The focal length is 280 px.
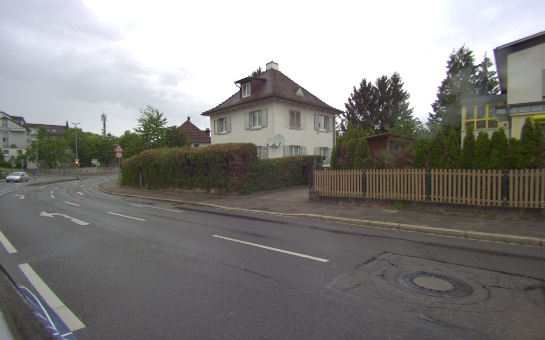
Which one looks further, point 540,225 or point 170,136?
point 170,136

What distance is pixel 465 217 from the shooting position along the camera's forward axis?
7618mm

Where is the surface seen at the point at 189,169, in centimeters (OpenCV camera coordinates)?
(-456, 1, 1640)

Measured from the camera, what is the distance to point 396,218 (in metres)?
7.61

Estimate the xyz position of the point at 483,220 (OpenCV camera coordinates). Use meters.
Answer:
(5.49, 1.26, 7.22)

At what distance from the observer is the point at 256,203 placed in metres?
11.8

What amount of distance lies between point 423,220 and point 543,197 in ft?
10.5

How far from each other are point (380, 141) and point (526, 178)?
4.52 m

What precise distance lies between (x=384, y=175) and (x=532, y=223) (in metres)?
3.84

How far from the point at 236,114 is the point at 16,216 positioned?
15.7 meters

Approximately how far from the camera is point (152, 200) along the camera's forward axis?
15.3 meters

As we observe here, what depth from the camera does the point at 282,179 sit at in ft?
53.7

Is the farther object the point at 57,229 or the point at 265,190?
the point at 265,190

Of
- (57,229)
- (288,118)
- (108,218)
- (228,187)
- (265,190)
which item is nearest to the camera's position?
(57,229)

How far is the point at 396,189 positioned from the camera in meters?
9.81

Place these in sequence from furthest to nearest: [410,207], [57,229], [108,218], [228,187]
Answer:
1. [228,187]
2. [108,218]
3. [410,207]
4. [57,229]

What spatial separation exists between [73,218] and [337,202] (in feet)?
30.8

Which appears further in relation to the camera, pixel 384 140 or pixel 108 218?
pixel 384 140

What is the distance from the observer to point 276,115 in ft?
67.1

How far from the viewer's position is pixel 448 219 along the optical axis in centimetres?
734

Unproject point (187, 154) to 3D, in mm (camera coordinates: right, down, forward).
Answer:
(-4540, -793, 15948)

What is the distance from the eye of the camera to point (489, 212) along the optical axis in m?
7.50

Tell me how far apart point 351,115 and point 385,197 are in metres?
38.9
